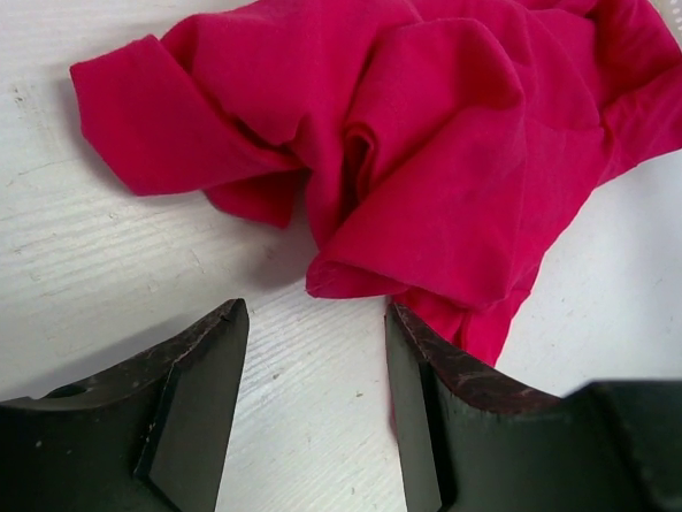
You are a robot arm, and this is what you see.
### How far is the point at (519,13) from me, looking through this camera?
26.6 cm

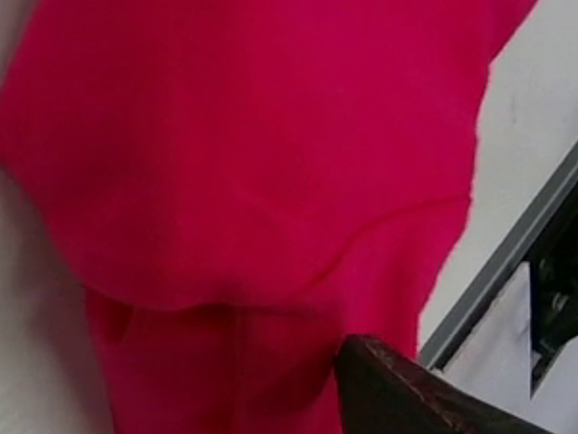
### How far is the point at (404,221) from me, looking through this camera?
16.5 cm

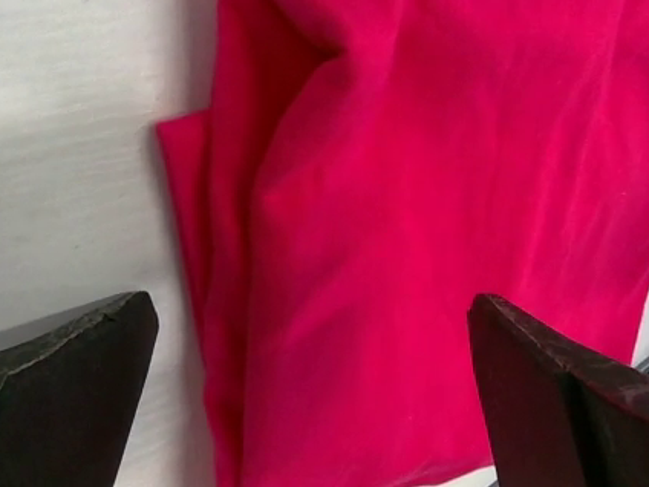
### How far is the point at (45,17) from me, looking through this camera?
11.3 cm

